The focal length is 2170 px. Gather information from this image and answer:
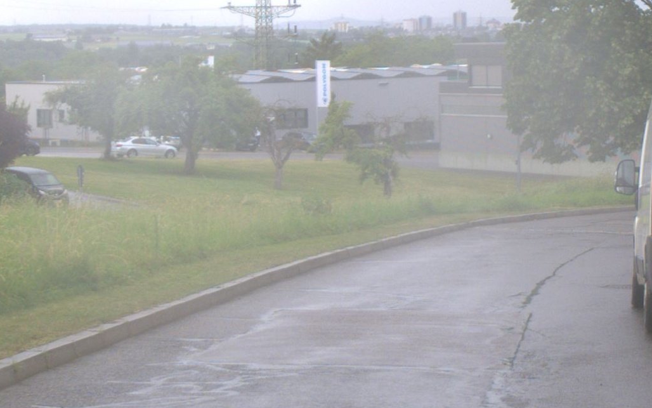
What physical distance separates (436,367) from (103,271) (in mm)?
6973

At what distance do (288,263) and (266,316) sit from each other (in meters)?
6.69

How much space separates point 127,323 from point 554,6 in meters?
48.5

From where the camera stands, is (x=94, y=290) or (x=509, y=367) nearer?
(x=509, y=367)

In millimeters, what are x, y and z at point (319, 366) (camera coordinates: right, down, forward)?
(-49, 1208, 16290)

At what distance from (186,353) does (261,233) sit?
14.1 metres

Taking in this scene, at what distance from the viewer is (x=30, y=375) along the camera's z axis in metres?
14.7

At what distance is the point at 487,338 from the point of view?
62.1 feet

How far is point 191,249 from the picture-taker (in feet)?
90.2

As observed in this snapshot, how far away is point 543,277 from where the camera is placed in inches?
1104

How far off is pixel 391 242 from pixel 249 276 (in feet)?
31.1

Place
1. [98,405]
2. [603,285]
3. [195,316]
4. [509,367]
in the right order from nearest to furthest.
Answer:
[98,405], [509,367], [195,316], [603,285]

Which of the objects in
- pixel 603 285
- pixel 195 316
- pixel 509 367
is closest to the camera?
pixel 509 367

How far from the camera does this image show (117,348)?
57.3 feet

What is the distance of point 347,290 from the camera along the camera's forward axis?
25466 mm

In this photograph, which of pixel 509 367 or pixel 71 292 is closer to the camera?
pixel 509 367

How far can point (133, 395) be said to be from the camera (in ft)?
46.7

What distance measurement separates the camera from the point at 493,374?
53.1ft

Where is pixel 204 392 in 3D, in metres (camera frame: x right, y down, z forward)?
(-0.83, 1.28, 14.87)

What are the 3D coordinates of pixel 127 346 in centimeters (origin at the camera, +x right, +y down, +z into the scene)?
(-163, 115, 1775)

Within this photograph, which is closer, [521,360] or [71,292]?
[521,360]

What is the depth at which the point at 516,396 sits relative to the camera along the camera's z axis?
1441cm

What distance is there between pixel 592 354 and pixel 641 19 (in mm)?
50361
